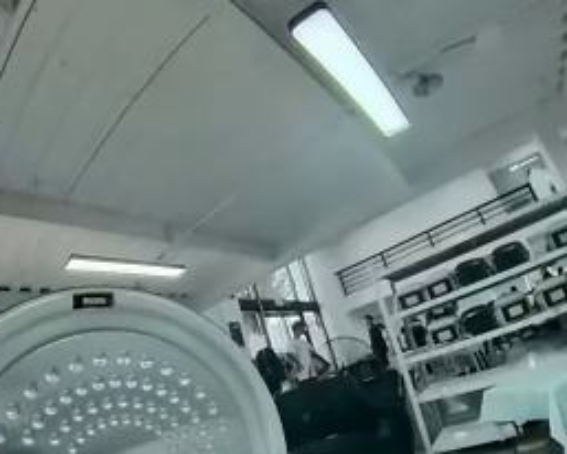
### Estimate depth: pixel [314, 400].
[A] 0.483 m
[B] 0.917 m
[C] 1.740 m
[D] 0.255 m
B

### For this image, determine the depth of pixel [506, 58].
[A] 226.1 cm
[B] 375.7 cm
A

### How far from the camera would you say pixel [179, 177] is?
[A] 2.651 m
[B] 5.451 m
A

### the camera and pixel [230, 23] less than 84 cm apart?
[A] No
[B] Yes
A

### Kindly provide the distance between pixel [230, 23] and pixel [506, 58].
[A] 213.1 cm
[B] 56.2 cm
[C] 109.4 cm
A

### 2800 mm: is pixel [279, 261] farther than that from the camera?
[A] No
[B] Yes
B

